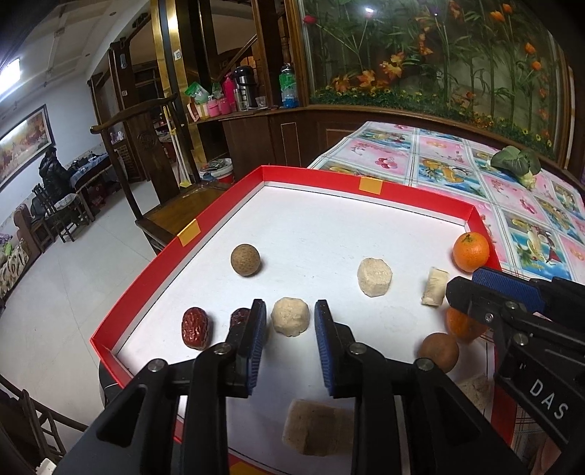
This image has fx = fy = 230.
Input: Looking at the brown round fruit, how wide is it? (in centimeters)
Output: 2.2
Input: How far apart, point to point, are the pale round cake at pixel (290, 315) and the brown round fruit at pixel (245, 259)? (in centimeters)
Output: 5.5
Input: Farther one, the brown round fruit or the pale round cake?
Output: brown round fruit
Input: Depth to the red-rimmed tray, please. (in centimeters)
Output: 24.9
